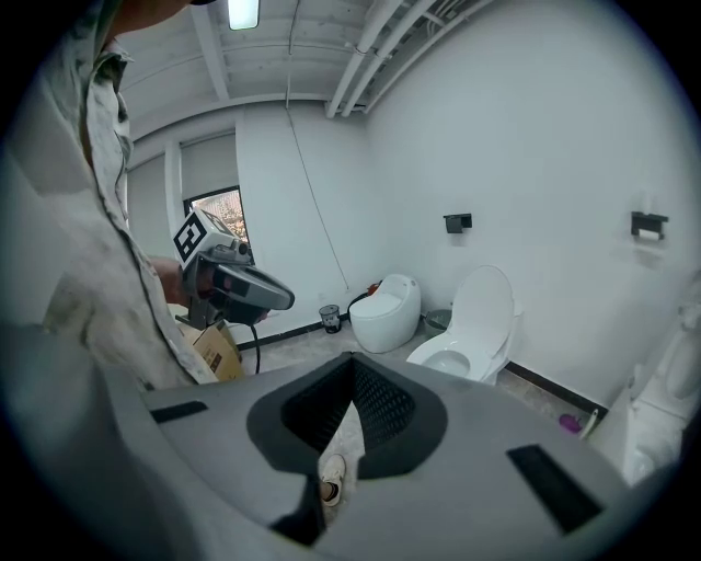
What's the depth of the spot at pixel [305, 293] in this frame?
1922 millimetres
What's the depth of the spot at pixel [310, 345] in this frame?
1724 millimetres
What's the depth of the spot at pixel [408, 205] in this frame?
1593 millimetres
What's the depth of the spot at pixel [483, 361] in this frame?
674 millimetres
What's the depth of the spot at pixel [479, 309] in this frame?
778 millimetres
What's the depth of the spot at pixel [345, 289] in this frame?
2098 millimetres
